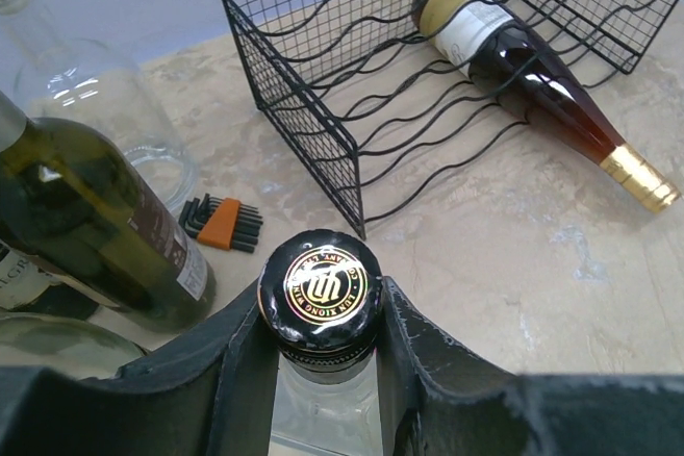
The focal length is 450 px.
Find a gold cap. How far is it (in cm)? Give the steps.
Position in the image: (627, 167)
Opposite edges: (612, 153), (668, 204)
Apparent size = sqrt((668 - 612)**2 + (204 - 153)**2) = 76 px
True size ~ 6.1 cm
Distance = focal length * true size / apparent size = 450 * 6.1 / 76 = 36.1 cm
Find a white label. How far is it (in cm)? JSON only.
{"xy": [480, 18], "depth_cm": 44.1}
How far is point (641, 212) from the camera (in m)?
0.418
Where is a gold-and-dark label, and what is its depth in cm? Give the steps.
Position in the image: (326, 276)
Opposite edges: (286, 294), (367, 273)
Apparent size = sqrt((367 - 286)**2 + (294 - 273)**2) = 84 px
True size ~ 2.0 cm
Distance = focal length * true size / apparent size = 450 * 2.0 / 84 = 10.7 cm
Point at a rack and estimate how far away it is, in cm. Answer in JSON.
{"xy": [323, 29], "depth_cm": 55.6}
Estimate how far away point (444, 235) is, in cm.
41.4
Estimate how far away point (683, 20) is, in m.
0.547
